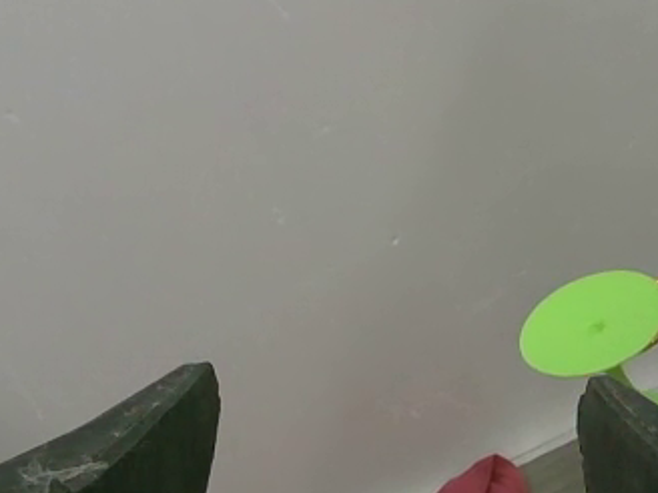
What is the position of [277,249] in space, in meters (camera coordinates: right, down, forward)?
(-0.037, 0.003, 0.591)

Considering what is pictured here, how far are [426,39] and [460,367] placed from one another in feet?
0.879

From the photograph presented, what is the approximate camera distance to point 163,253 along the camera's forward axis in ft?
1.917

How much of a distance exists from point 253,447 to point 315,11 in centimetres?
35.1

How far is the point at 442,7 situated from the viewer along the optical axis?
53.4cm

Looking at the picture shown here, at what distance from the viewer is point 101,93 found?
53.7 cm

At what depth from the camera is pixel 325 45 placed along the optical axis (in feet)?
1.765

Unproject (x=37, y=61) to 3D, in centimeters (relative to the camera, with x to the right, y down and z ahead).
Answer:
(-18.4, -11.7, 52.6)

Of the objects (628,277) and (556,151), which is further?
(556,151)

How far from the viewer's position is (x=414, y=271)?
60.9cm

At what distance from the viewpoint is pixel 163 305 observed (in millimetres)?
599

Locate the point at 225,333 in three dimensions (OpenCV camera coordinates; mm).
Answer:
(-78, 68, 613)

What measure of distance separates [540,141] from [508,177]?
3.5cm

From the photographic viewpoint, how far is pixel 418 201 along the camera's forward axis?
1.928ft

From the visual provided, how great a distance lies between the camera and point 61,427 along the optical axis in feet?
2.070

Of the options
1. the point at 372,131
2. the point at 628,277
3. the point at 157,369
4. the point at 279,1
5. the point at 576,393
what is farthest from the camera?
the point at 576,393

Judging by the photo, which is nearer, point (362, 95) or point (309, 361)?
point (362, 95)

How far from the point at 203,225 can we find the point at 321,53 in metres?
0.148

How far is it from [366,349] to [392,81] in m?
0.213

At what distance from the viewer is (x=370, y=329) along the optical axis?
625 millimetres

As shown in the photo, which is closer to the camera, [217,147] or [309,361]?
[217,147]

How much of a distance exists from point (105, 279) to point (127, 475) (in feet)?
1.648

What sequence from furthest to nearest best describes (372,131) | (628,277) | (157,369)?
(157,369) → (372,131) → (628,277)
